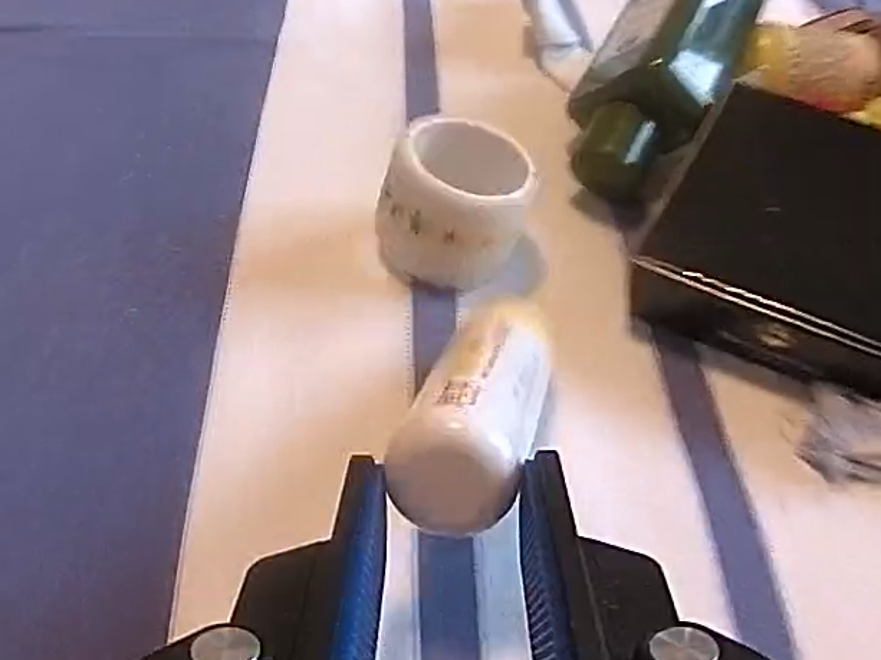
Suppose the image is rotated 180 degrees. Which of the white tube or the dark green bottle at pixel (673,61) would end up nearer the top edge?
(a) the dark green bottle
(b) the white tube
Answer:
b
Which side of the white tube, right or left from the camera's view, can a gripper come in from sideways with no risk of bumping the dark green bottle at pixel (673,61)?
(a) right
(b) left
Answer:
b
To stop the dark green bottle at pixel (673,61) from being pushed sideways into the white tube, which side of the dark green bottle at pixel (673,61) should a stopper go on, right or left, as the camera sees it?
(a) right
(b) left
Answer:
b
